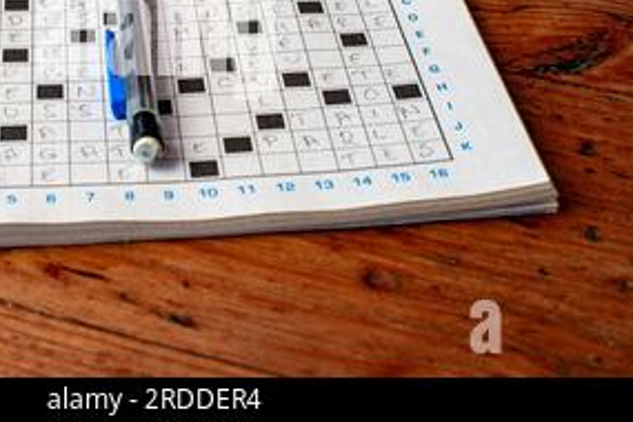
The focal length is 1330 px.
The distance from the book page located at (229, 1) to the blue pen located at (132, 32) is 3 cm.
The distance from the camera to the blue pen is 37 cm.
